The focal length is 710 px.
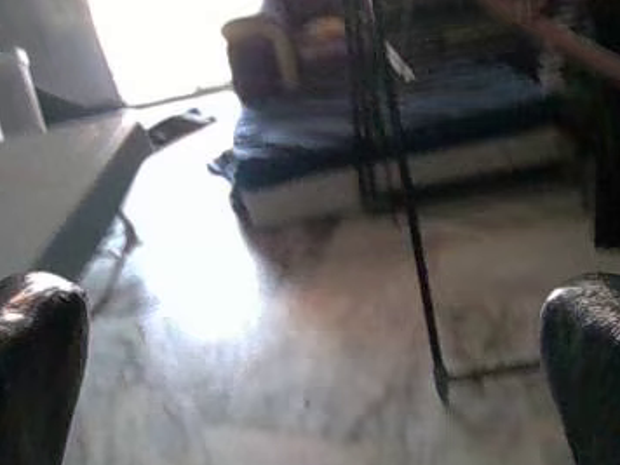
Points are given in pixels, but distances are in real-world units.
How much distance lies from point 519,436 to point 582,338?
3.746ft

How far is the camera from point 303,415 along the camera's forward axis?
127.2 cm

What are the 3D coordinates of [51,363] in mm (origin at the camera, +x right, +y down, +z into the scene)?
(-32, 16, 85)

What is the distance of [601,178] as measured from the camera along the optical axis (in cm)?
93.9

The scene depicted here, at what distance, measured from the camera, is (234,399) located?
4.403ft

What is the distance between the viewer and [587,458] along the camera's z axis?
0.090 meters

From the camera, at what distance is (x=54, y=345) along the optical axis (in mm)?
87

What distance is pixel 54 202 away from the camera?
0.492 metres

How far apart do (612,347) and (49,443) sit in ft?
0.225

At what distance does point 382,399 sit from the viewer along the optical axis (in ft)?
4.195

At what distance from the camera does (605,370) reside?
0.085m

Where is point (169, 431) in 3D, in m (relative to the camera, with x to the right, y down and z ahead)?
(-0.262, 0.369, 1.288)

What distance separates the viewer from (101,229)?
514mm

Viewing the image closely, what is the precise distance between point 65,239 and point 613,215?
0.723 metres

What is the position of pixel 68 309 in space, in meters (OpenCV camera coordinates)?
(-0.033, 0.010, 0.094)
